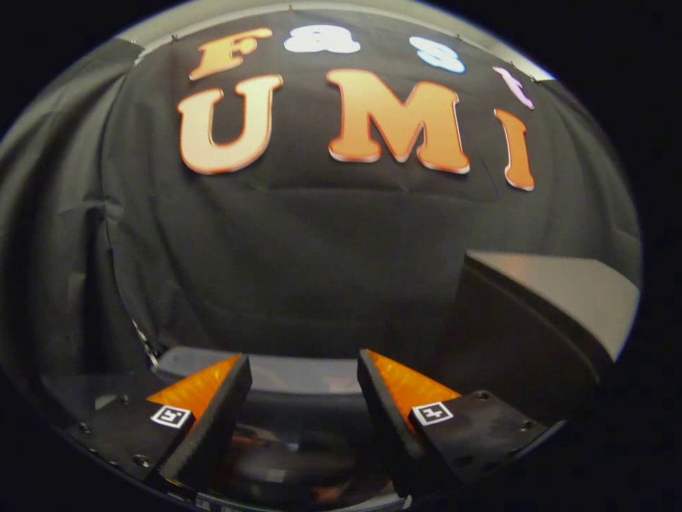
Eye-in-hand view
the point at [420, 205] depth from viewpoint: 55cm
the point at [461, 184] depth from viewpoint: 54cm
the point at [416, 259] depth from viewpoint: 59cm
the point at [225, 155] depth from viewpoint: 50cm
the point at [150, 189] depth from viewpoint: 52cm
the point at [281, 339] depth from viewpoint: 67cm
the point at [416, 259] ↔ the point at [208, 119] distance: 73cm
